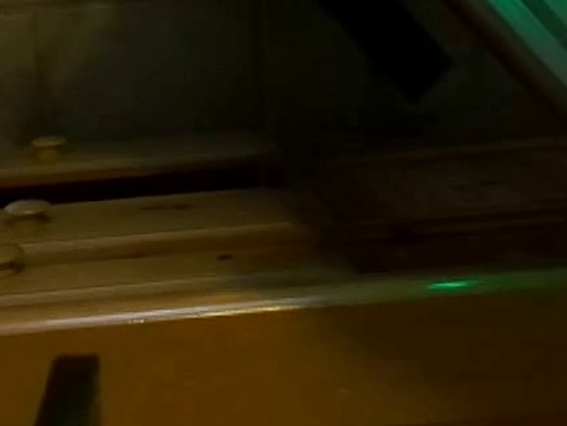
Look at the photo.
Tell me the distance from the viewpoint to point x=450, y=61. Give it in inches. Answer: 52.4 in
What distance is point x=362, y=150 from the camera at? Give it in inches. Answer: 50.6 in
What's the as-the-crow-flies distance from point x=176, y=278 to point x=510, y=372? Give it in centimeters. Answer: 22.8 cm
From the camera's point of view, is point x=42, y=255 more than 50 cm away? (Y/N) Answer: Y
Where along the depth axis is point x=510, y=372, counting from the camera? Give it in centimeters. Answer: 58.6 cm
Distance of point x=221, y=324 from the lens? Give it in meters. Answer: 0.560 m
